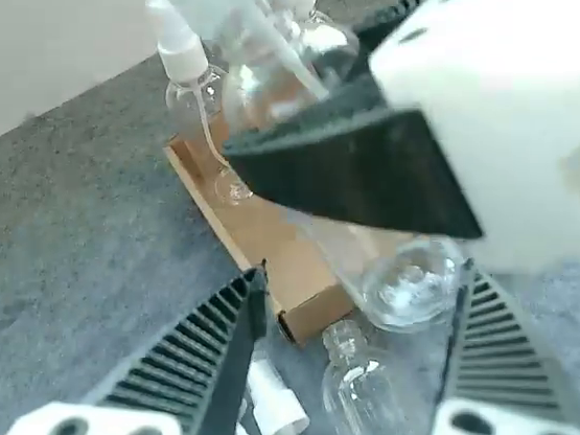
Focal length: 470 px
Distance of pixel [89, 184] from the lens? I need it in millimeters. around 362 millimeters
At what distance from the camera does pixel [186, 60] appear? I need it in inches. around 9.2 inches
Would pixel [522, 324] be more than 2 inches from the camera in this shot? yes
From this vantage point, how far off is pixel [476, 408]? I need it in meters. around 0.077 meters
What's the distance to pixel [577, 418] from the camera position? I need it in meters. around 0.073 meters
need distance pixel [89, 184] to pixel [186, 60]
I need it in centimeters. around 17.3 centimeters
